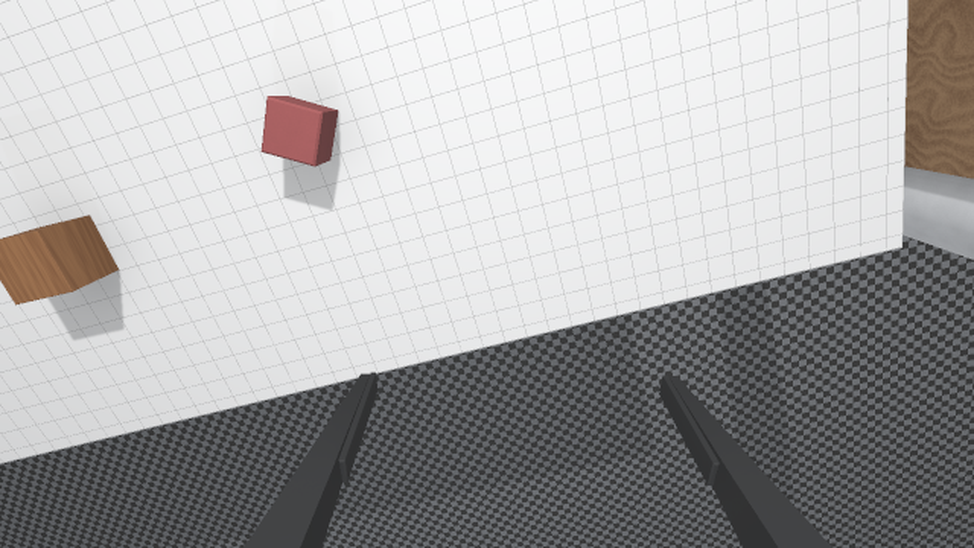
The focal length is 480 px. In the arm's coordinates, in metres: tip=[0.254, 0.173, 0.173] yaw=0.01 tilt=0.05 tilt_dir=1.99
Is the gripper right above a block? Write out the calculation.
Block: pixel (54, 259)
Where the gripper would land: (505, 217)
Offset right in the picture ~ -0.282 m
Offset up in the picture ~ -0.021 m
Picture right, in the arm's axes = (cos(yaw), sin(yaw)) = (cos(0.01), sin(0.01)) = (1.000, 0.010)
Picture up, in the arm's axes = (-sin(yaw), cos(yaw)) = (-0.010, 1.000)
Move = offset right * picture right + offset up * picture up = -0.282 * (1.000, 0.010) + (-0.021) * (-0.010, 1.000) = (-0.282, -0.024) m
Target = tip + move = (0.254, 0.173) + (-0.282, -0.024) = (-0.028, 0.149) m
Distance to move = sqrt((-0.282)**2 + (-0.024)**2) = 0.283 m
Lined up (within 0.02 m)? 0.283 >= 0.02, so no
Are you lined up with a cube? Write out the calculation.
Cube: pixel (299, 130)
Where the gripper would land: (505, 217)
Offset right in the picture ~ -0.122 m
Offset up in the picture ~ 0.058 m
Picture right, in the arm's axes = (cos(yaw), sin(yaw)) = (cos(0.01), sin(0.01)) = (1.000, 0.010)
Picture up, in the arm's axes = (-sin(yaw), cos(yaw)) = (-0.010, 1.000)
Move = offset right * picture right + offset up * picture up = -0.122 * (1.000, 0.010) + 0.058 * (-0.010, 1.000) = (-0.123, 0.057) m
Target = tip + move = (0.254, 0.173) + (-0.123, 0.057) = (0.131, 0.230) m
Distance to move = sqrt((-0.123)**2 + 0.057**2) = 0.136 m
Lined up (within 0.02 m)? 0.136 >= 0.02, so no
